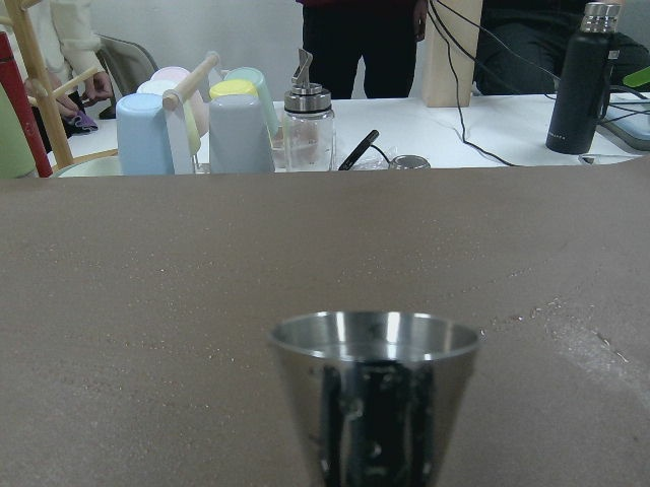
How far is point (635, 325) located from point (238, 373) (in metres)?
0.230

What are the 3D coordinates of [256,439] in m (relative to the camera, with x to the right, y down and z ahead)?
(-0.031, 0.088, 0.215)

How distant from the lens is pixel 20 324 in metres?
0.286

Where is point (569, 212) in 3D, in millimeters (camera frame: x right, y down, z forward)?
(203, -28, 394)

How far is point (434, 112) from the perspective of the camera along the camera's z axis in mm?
1011

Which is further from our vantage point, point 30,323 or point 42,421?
point 30,323

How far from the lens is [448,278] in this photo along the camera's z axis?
31.9cm

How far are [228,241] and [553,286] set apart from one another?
0.232 m

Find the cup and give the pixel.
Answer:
[373,391]

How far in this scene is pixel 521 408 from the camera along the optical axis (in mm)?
227

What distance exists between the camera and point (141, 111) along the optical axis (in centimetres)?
48.9

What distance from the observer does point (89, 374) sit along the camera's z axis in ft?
0.822

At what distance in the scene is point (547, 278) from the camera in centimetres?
31.7

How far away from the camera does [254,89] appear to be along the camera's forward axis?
565 millimetres

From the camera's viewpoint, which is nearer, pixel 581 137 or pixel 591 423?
pixel 591 423

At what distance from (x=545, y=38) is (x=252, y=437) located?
139.6cm

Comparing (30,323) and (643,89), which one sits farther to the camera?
(643,89)

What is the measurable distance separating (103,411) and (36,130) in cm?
49.9
